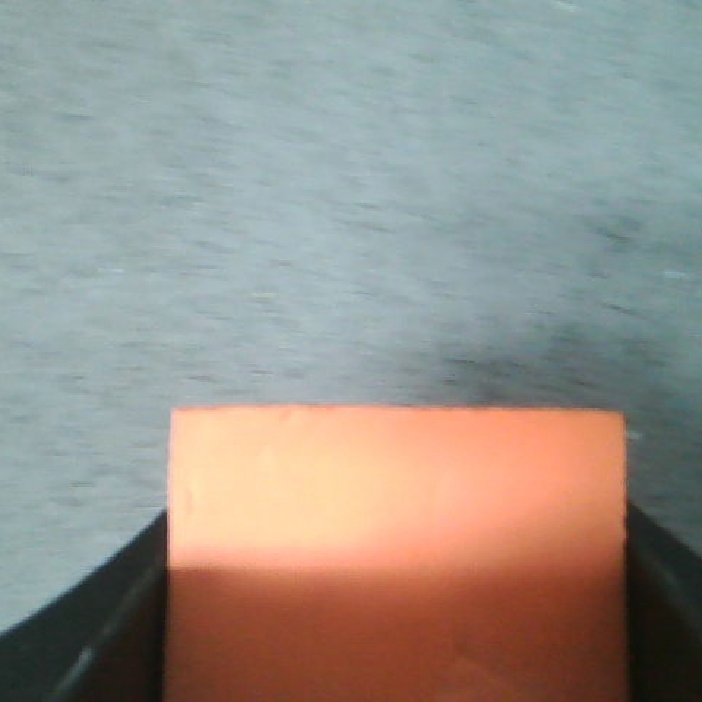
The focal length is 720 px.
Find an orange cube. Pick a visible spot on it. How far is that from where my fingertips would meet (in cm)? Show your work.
Where the fingertips would meet: pixel (410, 531), depth ≈ 11.7 cm
Orange cube: pixel (397, 547), depth ≈ 9.0 cm
Ahead = object depth − fingertip depth = 9.0 − 11.7 = -2.7 cm
Right of the fingertips ≈ -0.2 cm
Down from the fingertips ≈ -0.5 cm
Straight-line distance = √(ahead² + right² + down²) = √((-2.7)² + (-0.2)² + (-0.5)²) = 2.8 cm
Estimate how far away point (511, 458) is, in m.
0.093
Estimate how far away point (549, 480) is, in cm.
9.3
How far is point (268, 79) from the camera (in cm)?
26.0
